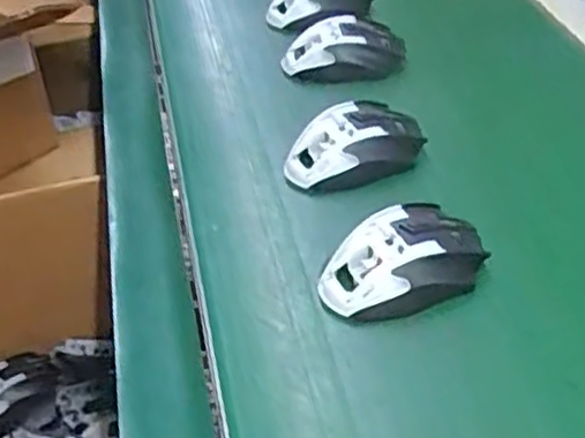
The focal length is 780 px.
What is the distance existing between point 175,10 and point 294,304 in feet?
1.655

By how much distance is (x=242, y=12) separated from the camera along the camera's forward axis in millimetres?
870

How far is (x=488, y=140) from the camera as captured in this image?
0.942m

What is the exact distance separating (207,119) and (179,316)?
267mm

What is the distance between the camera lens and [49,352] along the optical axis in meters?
0.976

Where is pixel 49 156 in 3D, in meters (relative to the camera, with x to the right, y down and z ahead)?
(-0.375, -0.097, 1.224)

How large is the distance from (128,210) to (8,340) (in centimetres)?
44.4

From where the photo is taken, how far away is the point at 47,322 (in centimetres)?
95.0

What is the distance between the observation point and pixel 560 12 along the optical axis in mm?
812

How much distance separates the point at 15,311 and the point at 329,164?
0.494 metres

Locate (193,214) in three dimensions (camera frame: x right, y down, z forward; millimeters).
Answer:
(-77, -3, 611)

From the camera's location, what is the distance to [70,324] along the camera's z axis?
96.5 centimetres

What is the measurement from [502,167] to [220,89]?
37.2cm

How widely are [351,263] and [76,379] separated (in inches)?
22.67

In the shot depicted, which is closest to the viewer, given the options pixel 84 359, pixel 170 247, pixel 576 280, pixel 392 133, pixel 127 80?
pixel 170 247

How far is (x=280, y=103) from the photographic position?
2.396ft

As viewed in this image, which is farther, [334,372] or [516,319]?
[516,319]

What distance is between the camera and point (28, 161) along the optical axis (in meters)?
1.224

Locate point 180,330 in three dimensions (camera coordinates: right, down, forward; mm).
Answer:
(-69, 69, 490)

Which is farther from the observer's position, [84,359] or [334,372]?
[84,359]

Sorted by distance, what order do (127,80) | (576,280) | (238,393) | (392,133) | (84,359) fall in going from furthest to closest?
(84,359)
(576,280)
(127,80)
(392,133)
(238,393)

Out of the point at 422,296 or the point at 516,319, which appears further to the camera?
the point at 516,319

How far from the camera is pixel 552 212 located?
89.2 cm
